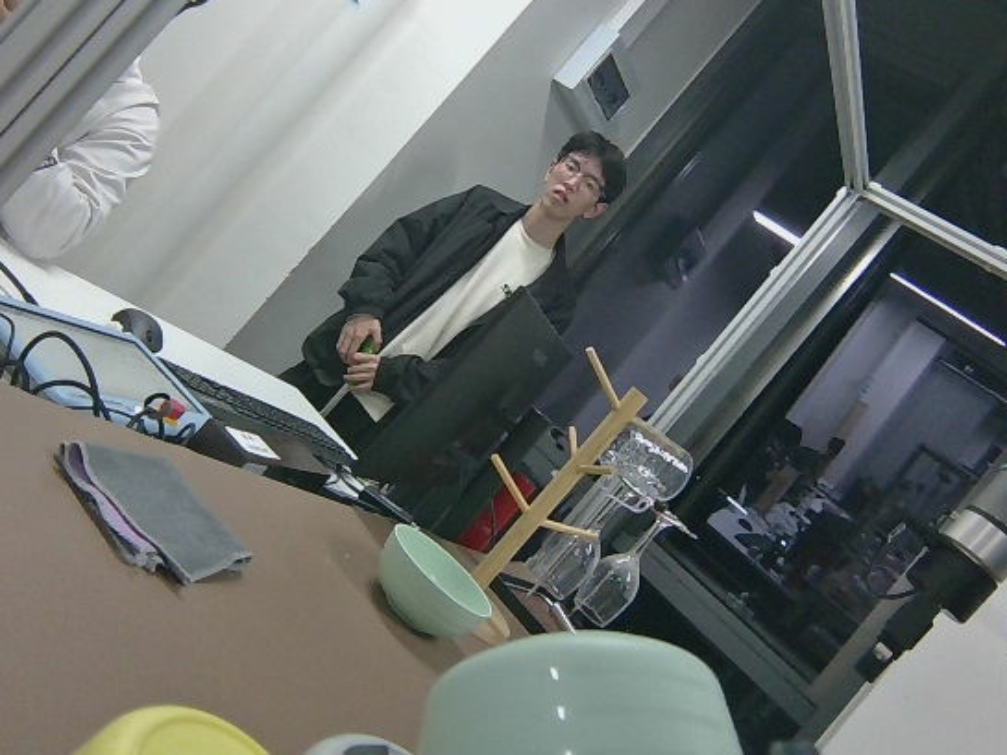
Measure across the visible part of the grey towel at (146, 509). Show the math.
Actual span ≈ 13.2 cm
Edge pixels: (89, 445), (207, 577)
Apparent span = √((207 − 89)² + (577 − 445)²) = 177 px
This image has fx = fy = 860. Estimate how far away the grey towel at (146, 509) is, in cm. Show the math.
Depth = focal length × actual span ÷ apparent span = 860 × 13.2 ÷ 177 = 64.1 cm
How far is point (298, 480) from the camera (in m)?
1.180
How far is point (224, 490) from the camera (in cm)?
79.9
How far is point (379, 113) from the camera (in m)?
2.596
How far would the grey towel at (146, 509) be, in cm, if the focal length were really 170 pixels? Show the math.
Depth = focal length × actual span ÷ apparent span = 170 × 13.2 ÷ 177 = 12.7 cm
